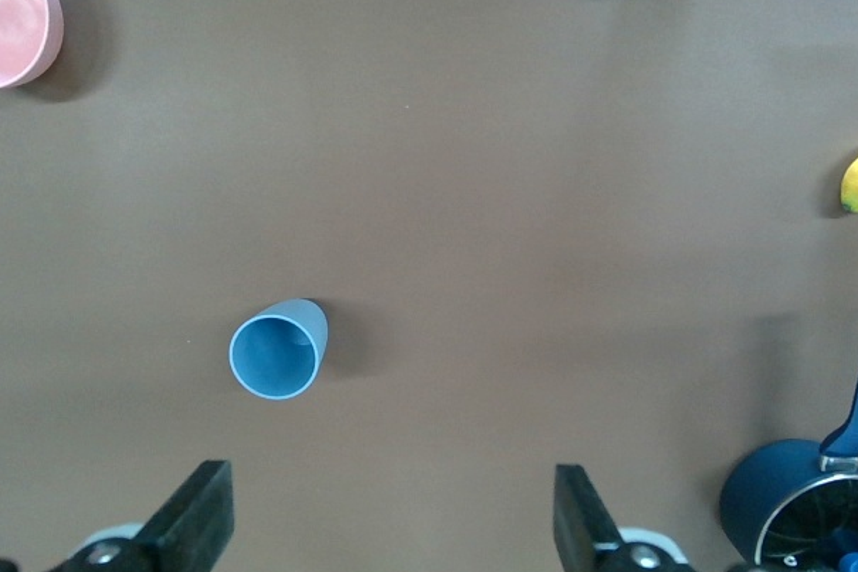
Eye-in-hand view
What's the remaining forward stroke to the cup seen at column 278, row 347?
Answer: 38.6 cm
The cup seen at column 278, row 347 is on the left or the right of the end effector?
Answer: Left
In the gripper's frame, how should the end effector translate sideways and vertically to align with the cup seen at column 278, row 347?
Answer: 14.3 cm left, 5.5 cm down
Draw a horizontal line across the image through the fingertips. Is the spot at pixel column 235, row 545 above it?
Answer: No
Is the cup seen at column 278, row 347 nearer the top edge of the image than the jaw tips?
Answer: Yes
